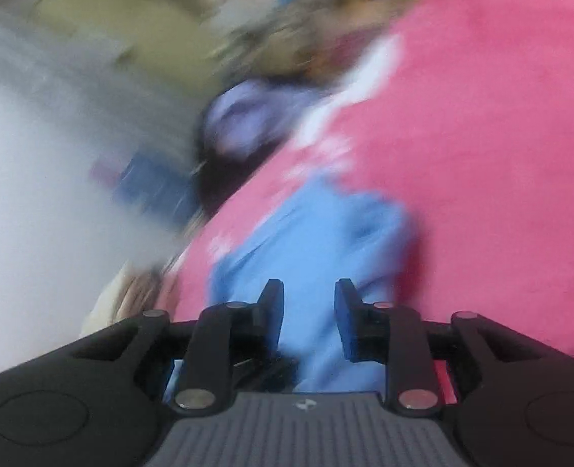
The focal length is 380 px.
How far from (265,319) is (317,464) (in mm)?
59

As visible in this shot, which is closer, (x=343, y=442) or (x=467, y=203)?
(x=343, y=442)

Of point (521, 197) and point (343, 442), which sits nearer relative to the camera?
point (343, 442)

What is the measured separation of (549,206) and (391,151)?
160mm

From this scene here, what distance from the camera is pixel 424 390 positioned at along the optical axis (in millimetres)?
61

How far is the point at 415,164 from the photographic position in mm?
263

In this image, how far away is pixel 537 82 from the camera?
0.586ft

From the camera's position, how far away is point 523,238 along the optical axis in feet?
0.530

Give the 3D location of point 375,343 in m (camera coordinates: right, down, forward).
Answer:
(0.023, 0.029, 0.095)

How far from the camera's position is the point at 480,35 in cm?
23.9

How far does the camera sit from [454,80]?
0.253 metres

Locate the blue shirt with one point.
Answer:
(316,243)

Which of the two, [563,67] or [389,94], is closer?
[563,67]

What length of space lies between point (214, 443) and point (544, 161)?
19.8 centimetres

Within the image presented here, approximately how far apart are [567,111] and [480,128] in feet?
0.214

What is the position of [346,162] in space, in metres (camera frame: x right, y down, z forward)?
(0.057, -0.068, 0.354)

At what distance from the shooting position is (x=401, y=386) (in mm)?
63

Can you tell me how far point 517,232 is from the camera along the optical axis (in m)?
0.166
